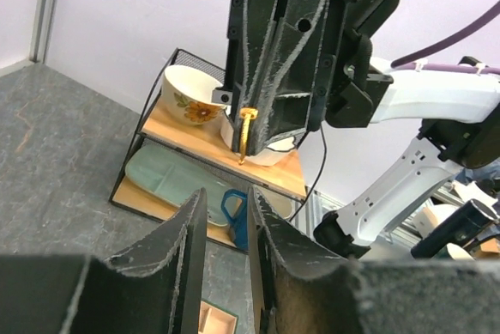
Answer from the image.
1. Depth to the tan divided tray near (217, 324), please. In millimetres, please. Tell me briefly.
It's 488 mm away.
2. Please say whether the tan divided tray near (217, 324) lies to the right of the robot's hand. (Y/N)
N
